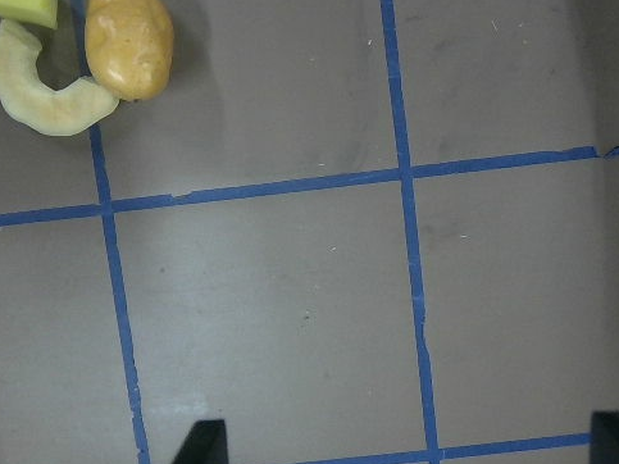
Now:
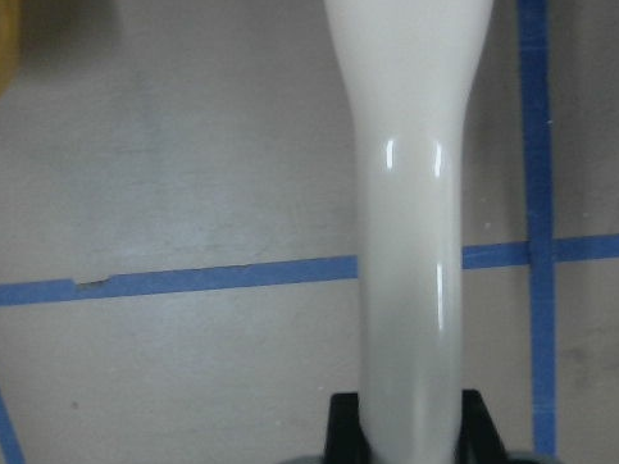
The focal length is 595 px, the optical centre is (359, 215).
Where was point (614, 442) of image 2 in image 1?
[453, 281]
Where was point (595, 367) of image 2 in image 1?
[437, 236]
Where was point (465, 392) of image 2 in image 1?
on the gripper
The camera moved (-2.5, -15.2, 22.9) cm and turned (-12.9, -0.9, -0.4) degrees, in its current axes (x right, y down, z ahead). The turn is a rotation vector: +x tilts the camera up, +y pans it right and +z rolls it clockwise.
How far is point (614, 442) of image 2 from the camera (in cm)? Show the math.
In image 1: (453, 281)
Lens distortion: small
Corrected for the turn = (453, 281) rotated by (12.9, 0.9, 0.4) degrees = (463, 147)
Shift in y = 147 - 442 = -295 px
Pixels from centre = 147 - 215 = -68 px
Depth = (focal length · move down - pixels from centre · move ahead) / shift = (595 · (-15.2) - (-68) · 22.9) / (-295) = (-9044 - (-1557.2)) / (-295) = -7486.8 / (-295) = 25.4 cm
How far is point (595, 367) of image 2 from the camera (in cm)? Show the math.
In image 1: (437, 236)
Lens distortion: small
Corrected for the turn = (437, 236) rotated by (12.9, 0.9, 0.4) degrees = (448, 101)
Shift in y = 101 - 367 = -266 px
Pixels from centre = 101 - 215 = -114 px
Depth = (focal length · move down - pixels from centre · move ahead) / shift = (595 · (-15.2) - (-114) · 22.9) / (-266) = (-9044 - (-2610.6)) / (-266) = -6433.4 / (-266) = 24.2 cm
